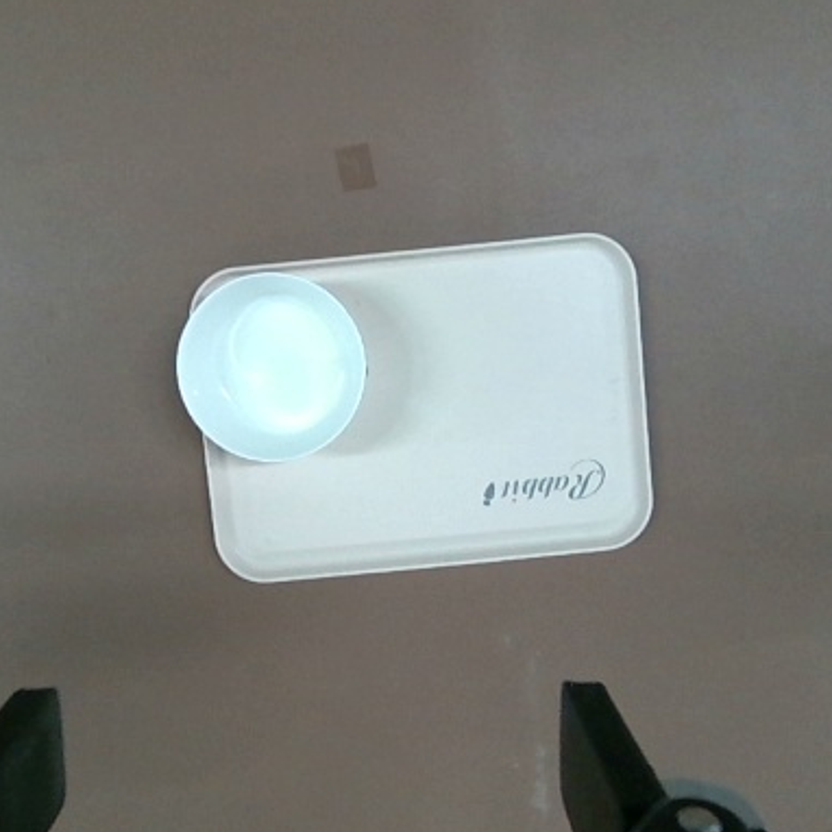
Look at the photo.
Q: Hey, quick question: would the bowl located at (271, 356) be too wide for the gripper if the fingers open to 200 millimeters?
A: No.
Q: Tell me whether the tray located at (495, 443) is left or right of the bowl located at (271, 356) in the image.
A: Right.
